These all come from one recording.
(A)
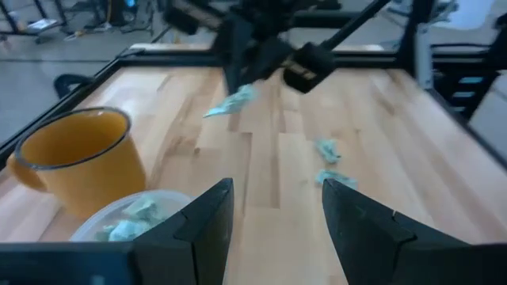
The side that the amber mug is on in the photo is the left.
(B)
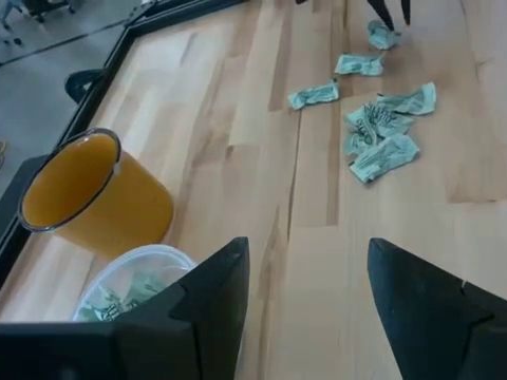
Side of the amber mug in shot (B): left.
